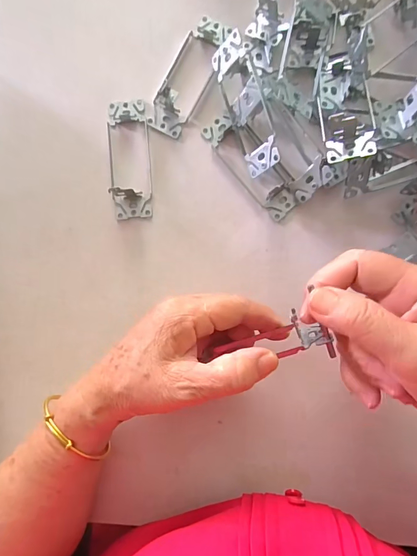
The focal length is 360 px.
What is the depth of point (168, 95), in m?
0.299
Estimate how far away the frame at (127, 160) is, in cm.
31.3
